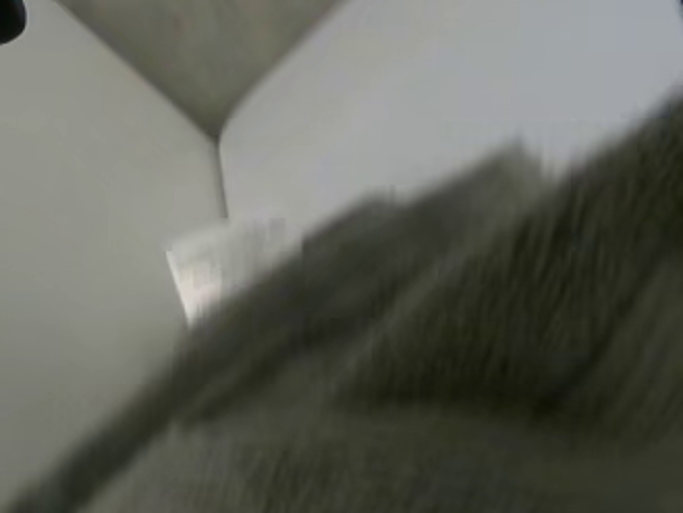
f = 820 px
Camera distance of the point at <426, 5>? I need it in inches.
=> Approximately 19.3 inches.
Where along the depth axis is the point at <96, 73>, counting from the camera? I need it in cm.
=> About 52.0 centimetres from the camera.
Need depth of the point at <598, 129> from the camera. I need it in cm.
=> It's about 30.2 centimetres away.
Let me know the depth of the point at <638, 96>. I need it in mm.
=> Estimated at 298 millimetres.
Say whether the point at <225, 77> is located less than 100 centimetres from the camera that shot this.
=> yes
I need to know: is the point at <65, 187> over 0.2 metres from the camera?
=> yes
